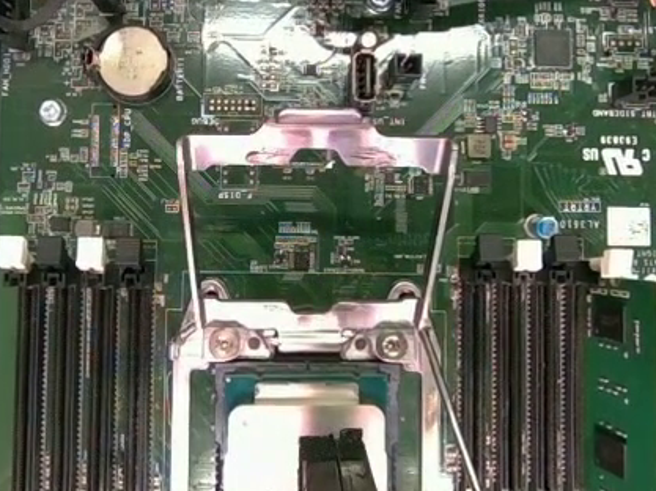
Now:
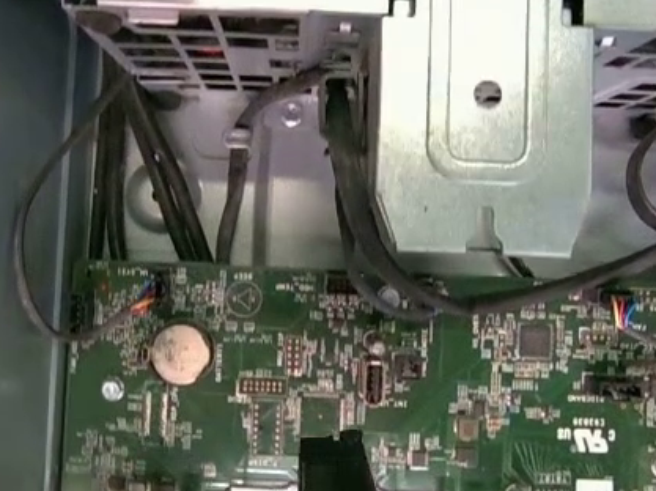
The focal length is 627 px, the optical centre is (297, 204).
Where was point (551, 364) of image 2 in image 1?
[572, 74]
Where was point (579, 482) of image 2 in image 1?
[611, 210]
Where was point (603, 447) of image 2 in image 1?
[636, 169]
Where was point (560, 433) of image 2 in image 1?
[586, 154]
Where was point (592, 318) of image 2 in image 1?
[617, 21]
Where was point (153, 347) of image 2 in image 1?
[100, 51]
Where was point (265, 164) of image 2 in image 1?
out of view
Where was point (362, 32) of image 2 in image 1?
out of view
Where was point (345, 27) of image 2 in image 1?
out of view
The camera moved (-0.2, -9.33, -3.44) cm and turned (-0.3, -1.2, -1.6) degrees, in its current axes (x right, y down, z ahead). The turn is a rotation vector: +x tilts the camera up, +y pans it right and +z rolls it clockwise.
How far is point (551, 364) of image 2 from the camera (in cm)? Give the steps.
Match in image 1: (572, 74)
Lens distortion: small
Without the rotation = (572, 74) rotated by (0.3, 1.2, 1.6) degrees = (592, 77)
Parallax in y = 77 − 364 = -287 px
Pixels from centre = 77 − 204 = -127 px
Depth = (focal length × move down − pixels from centre × move ahead) ÷ parallax = (627 × (-9.33) − (-127) × (-3.44)) ÷ (-287) = (-5849.91 − 436.88) ÷ (-287) = -6286.79 ÷ (-287) = 21.9 cm
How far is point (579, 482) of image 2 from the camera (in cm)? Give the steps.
Match in image 1: (611, 210)
Lens distortion: small
Without the rotation = (611, 210) rotated by (0.3, 1.2, 1.6) degrees = (627, 216)
Parallax in y = 216 − 482 = -266 px
Pixels from centre = 216 − 204 = 12 px
Depth = (focal length × move down − pixels from centre × move ahead) ÷ parallax = (627 × (-9.33) − 12 × (-3.44)) ÷ (-266) = (-5849.91 − (-41.28)) ÷ (-266) = -5808.63 ÷ (-266) = 21.8 cm
